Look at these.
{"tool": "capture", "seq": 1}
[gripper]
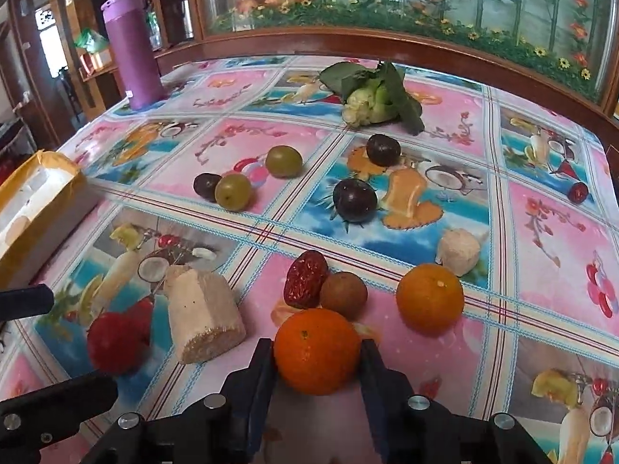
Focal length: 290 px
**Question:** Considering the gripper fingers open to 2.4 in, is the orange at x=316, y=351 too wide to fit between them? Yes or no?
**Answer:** No

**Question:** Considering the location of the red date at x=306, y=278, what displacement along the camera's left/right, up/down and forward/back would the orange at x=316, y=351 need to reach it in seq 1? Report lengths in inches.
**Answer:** left: 0.2, up: 1.0, forward: 1.3

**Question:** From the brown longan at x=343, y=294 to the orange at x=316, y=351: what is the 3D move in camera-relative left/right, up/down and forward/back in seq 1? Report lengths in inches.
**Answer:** left: 0.5, down: 0.7, back: 1.0

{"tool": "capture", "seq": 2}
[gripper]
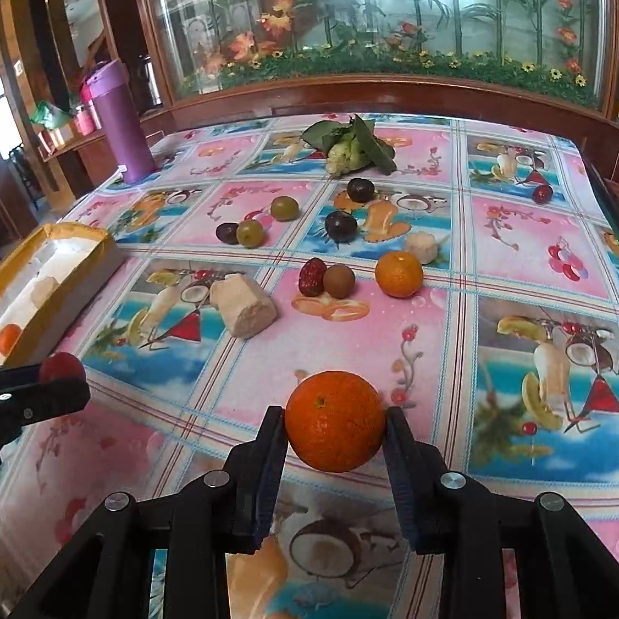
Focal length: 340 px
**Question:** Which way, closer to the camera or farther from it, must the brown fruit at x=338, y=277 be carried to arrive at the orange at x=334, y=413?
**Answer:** closer

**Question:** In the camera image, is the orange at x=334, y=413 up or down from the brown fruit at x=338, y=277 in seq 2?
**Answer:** down

